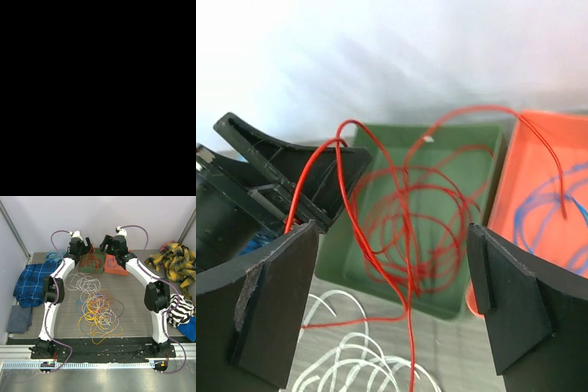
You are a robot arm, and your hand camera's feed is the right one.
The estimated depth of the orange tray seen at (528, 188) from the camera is 34.4 centimeters.
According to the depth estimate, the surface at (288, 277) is 11.3 centimeters from the camera.
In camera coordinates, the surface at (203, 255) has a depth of 21.5 centimeters.
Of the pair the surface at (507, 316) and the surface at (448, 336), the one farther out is the surface at (448, 336).
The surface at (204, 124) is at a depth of 54.1 centimeters.
